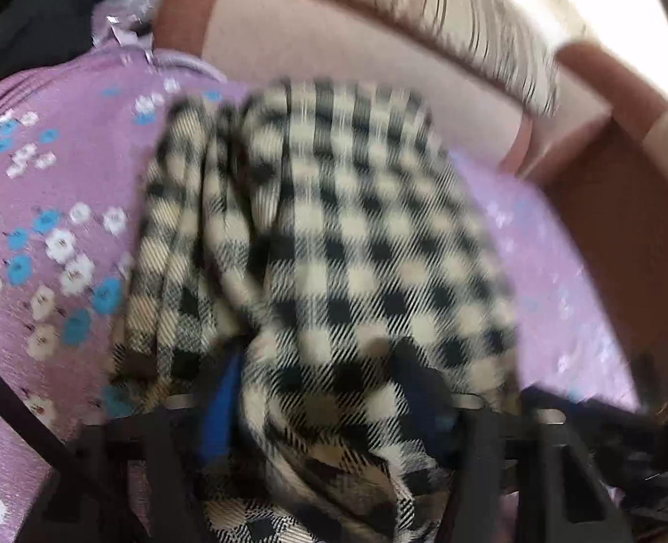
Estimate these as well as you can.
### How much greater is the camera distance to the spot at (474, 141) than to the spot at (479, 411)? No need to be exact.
18 inches.

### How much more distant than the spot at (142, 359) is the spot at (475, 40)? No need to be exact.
10 inches.

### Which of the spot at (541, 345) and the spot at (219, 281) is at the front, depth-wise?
The spot at (219, 281).

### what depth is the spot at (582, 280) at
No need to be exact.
19 inches.

